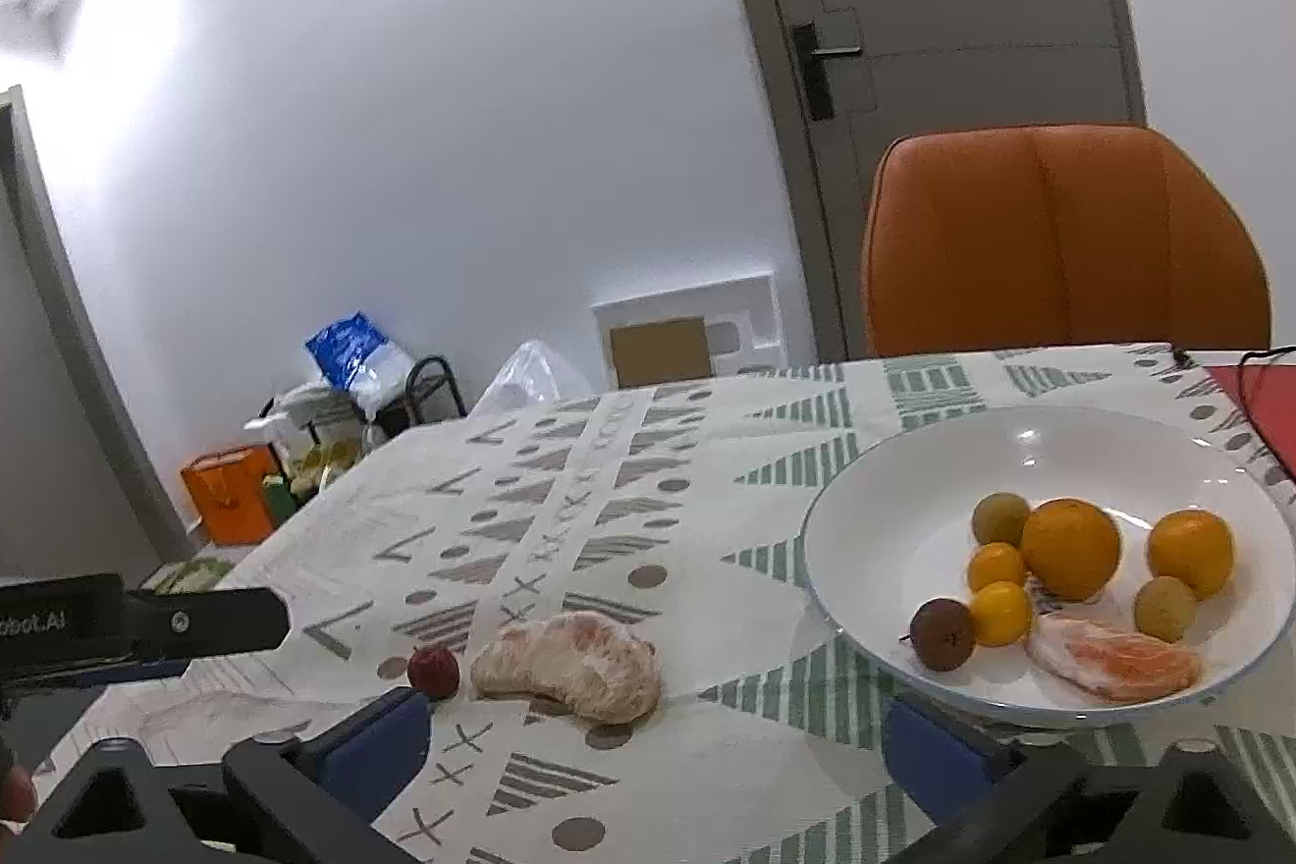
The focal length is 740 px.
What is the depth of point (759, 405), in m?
0.503
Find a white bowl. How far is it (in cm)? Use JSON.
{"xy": [868, 501], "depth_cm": 32.0}
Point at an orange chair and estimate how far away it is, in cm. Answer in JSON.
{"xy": [1064, 245], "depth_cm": 66.8}
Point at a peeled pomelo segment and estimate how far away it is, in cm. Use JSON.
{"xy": [570, 665], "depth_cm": 29.8}
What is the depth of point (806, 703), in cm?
26.1
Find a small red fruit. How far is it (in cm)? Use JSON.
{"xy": [433, 670], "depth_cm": 31.3}
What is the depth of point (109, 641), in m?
0.151
